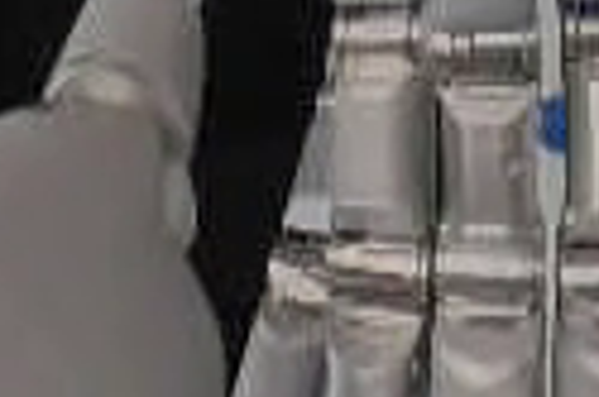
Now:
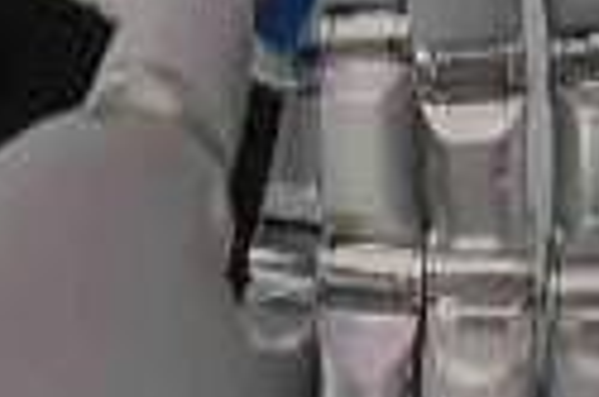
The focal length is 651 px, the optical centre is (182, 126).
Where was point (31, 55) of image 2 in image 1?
out of view
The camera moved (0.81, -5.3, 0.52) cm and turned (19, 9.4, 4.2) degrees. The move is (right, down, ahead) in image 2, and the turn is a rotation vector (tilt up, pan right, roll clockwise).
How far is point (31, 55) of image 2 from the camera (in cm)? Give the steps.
Match in image 1: out of view, so can't triangulate
Estimated depth: about 115.1 cm
